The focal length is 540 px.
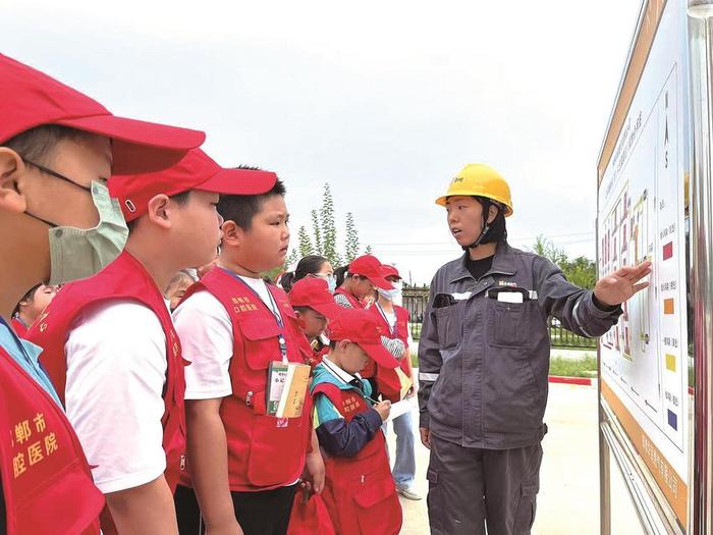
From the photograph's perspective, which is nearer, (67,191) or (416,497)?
(67,191)

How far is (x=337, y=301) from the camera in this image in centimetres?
452

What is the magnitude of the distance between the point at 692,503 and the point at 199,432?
136 cm

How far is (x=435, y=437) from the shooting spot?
2.78 metres

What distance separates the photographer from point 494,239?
2820 millimetres

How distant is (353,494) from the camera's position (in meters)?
2.50

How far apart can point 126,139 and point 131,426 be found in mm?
624

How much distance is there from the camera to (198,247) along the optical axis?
1573 millimetres

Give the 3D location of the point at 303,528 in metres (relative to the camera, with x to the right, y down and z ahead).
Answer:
(-0.23, 1.13, 2.32)

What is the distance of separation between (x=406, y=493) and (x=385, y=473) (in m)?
1.73

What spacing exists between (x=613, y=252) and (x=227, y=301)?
1.52 m

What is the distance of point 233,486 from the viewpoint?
1907mm

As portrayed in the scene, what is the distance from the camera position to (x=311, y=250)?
1141 centimetres

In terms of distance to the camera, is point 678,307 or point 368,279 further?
point 368,279

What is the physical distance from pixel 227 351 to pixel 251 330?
0.11 metres

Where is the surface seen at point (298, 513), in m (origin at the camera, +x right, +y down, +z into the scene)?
(-0.25, 1.07, 2.34)

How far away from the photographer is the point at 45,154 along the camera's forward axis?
91cm

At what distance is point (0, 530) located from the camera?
0.71m

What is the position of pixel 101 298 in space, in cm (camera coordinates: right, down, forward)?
(-60, 7, 126)

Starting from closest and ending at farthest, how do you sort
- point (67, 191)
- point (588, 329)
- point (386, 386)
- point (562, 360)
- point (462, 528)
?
point (67, 191) → point (588, 329) → point (462, 528) → point (386, 386) → point (562, 360)

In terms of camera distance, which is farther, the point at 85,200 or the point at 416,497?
the point at 416,497

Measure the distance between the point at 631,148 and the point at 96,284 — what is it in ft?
5.33

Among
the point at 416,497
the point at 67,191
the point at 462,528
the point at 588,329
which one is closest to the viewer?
the point at 67,191
